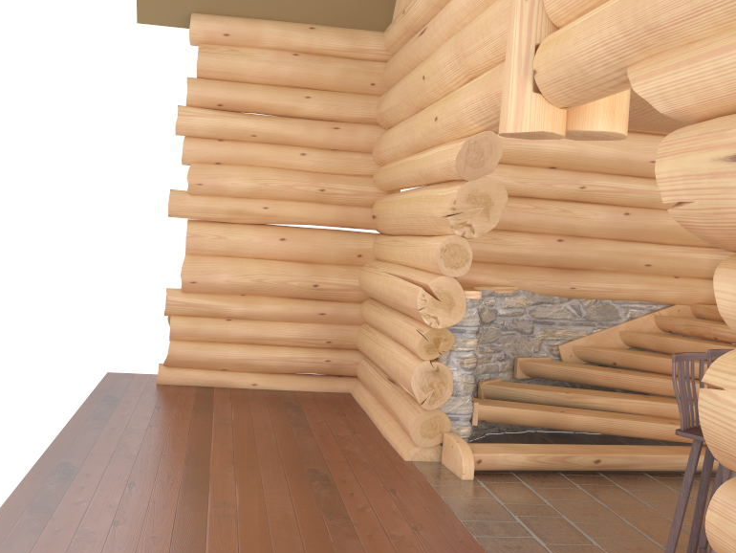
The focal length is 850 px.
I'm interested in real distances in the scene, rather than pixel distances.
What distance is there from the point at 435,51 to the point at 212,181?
328cm

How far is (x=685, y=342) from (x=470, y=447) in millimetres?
2701

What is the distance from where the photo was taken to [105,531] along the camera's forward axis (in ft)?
17.1

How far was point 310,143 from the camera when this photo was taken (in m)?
10.1

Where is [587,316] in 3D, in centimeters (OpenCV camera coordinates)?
(231, 42, 898)

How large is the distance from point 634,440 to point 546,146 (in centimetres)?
318

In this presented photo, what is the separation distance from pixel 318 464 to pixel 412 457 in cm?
86

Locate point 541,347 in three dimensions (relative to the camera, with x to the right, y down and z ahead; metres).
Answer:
(1.82, 0.74, 8.93)

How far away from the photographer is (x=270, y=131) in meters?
9.92

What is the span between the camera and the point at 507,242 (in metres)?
8.67

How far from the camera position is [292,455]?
286 inches

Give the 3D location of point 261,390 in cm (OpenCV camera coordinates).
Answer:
(-127, 136, 1010)

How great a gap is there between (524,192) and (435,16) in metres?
2.05

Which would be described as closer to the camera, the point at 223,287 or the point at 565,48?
the point at 565,48

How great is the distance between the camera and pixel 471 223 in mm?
7047

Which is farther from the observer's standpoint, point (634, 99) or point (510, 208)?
point (510, 208)

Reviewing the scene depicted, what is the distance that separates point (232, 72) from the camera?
9.86 metres

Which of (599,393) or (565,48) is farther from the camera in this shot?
(599,393)

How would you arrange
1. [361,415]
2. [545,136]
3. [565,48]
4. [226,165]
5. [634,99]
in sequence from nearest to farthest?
[565,48] < [545,136] < [634,99] < [361,415] < [226,165]

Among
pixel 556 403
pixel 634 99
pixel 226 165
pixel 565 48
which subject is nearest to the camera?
pixel 565 48

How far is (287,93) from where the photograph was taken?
9981 millimetres

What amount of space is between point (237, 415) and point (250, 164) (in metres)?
3.09

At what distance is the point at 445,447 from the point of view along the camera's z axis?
7.31 m
